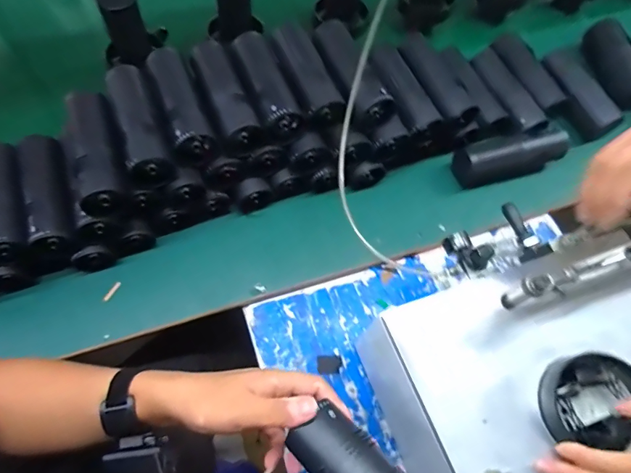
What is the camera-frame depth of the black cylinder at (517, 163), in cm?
64.8
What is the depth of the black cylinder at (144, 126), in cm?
51.8
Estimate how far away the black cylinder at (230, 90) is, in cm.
53.9
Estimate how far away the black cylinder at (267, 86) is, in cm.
54.8
